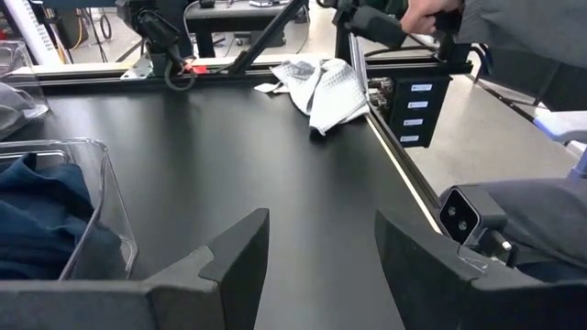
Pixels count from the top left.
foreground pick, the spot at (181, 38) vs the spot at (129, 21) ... the spot at (129, 21)
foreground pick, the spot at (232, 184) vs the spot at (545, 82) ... the spot at (232, 184)
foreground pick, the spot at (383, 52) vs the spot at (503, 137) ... the spot at (383, 52)
